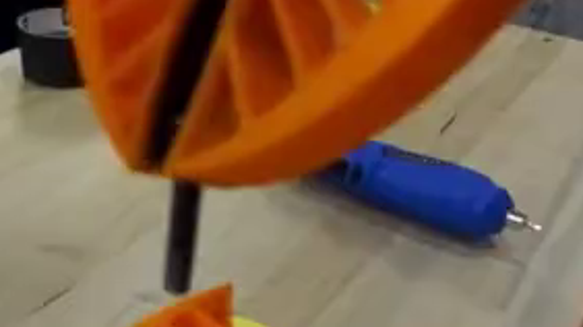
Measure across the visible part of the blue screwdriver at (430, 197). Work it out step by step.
Physical size: about 4.4 cm
Endpoints: (423, 222), (443, 161)
Size in the image = sqrt((443 - 423)^2 + (222 - 161)^2) = 64 px
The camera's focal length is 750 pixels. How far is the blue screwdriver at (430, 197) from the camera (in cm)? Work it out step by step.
Distance = focal length * physical size / size in the image = 750 * 4.4 / 64 = 51.6 cm
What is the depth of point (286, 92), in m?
0.127
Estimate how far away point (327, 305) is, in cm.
45.9
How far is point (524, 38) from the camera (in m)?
0.892
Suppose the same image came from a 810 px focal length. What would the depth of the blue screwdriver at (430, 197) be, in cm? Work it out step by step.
Distance = focal length * physical size / size in the image = 810 * 4.4 / 64 = 55.7 cm
